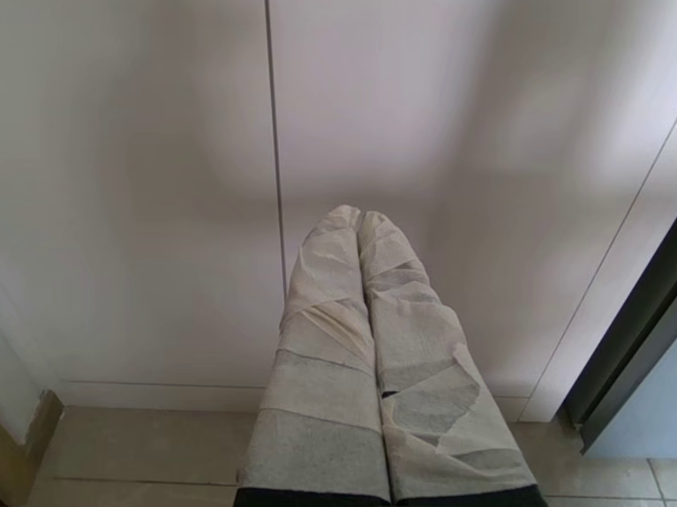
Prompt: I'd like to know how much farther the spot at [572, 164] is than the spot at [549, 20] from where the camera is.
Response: ~13.5 centimetres.

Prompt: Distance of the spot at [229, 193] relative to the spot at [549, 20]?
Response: ~42.5 centimetres.

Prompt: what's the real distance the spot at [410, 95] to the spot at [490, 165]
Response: ~14.7 centimetres.

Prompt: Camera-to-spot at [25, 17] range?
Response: ~58.0 centimetres.

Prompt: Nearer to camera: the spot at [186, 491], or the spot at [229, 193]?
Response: The spot at [229, 193].

